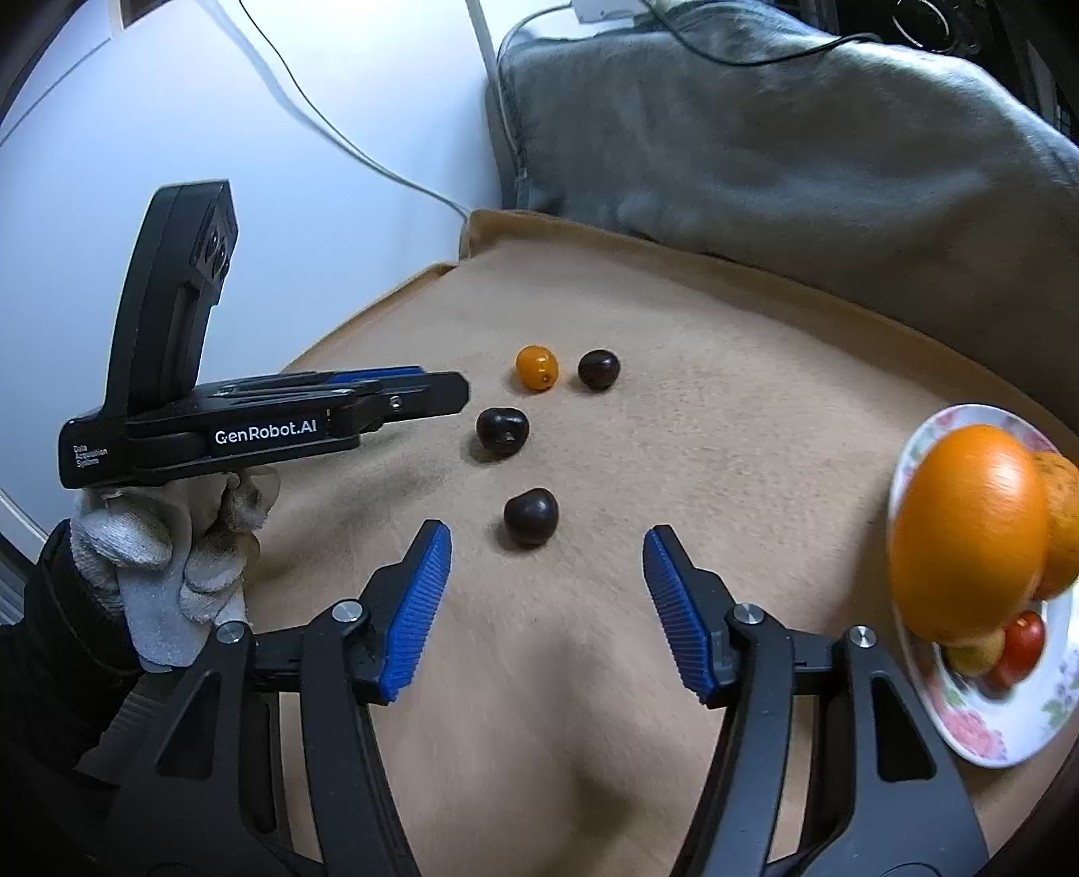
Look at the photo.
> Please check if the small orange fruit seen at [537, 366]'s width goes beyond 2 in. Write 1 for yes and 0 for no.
0
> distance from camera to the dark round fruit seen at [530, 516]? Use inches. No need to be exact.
7 in
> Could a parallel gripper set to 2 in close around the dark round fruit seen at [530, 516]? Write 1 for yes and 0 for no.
1
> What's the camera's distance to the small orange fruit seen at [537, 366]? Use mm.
235 mm
